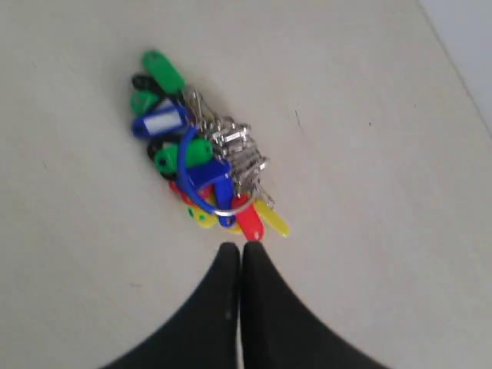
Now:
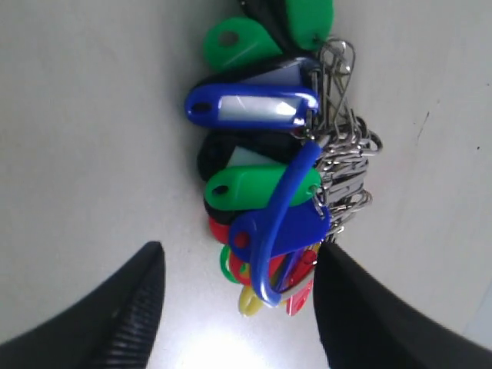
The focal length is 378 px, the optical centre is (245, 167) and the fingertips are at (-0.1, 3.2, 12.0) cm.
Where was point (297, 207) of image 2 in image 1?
[207, 162]
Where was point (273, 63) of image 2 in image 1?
[158, 102]
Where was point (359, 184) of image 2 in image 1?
[256, 152]
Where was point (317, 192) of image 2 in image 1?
[216, 153]
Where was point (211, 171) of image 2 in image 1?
[155, 156]
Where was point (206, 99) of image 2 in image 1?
[139, 125]
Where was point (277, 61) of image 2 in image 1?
[160, 101]
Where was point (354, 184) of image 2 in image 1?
[249, 151]
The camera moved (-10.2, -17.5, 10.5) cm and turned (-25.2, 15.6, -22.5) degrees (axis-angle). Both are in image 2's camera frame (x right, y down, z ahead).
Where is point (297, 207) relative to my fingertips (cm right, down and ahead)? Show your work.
In image 1: (207, 162)
Lens distortion: small
Without the rotation = (207, 162) rotated by (25.2, -15.6, 22.5) degrees = (130, -62)
Parallax in y = -62 - 207 = -269 px
Pixels from centre = -62 - 167 = -229 px
Depth = (focal length * move down - pixels from centre * move ahead) / parallax = (378 * (-17.5) - (-229) * 10.5) / (-269) = (-6615 - (-2404.5)) / (-269) = -4210.5 / (-269) = 15.7 cm
Right of the camera = (x - centre x) * depth / focal length = (297 - 245) * 15.7 / 378 = 2.2 cm
Down from the camera = (y - centre y) * depth / focal length = (207 - 167) * 15.7 / 378 = 1.7 cm
From the fingertips = (right, down, depth) - fingertips = (2.2, 1.7, 15.7) - (-0.1, 3.2, 12.0) = (2.3, -1.5, 3.7) cm
Would the fingertips close on that exact spot? no
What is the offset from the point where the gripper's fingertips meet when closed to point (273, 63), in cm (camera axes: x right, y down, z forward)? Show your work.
In image 1: (158, 102)
Lens distortion: small
Without the rotation = (158, 102) rotated by (25.2, -15.6, 22.5) degrees = (89, -182)
Parallax in y = -182 - 63 = -245 px
Pixels from centre = -182 - 167 = -349 px
Depth = (focal length * move down - pixels from centre * move ahead) / parallax = (378 * (-17.5) - (-349) * 10.5) / (-245) = (-6615 - (-3664.5)) / (-245) = -2950.5 / (-245) = 12.0 cm
Right of the camera = (x - centre x) * depth / focal length = (273 - 245) * 12.0 / 378 = 0.9 cm
Down from the camera = (y - centre y) * depth / focal length = (63 - 167) * 12.0 / 378 = -3.3 cm
From the fingertips = (right, down, depth) - fingertips = (0.9, -3.3, 12.0) - (-0.1, 3.2, 12.0) = (1.0, -6.5, 0.0) cm
Would the fingertips close on that exact spot? no
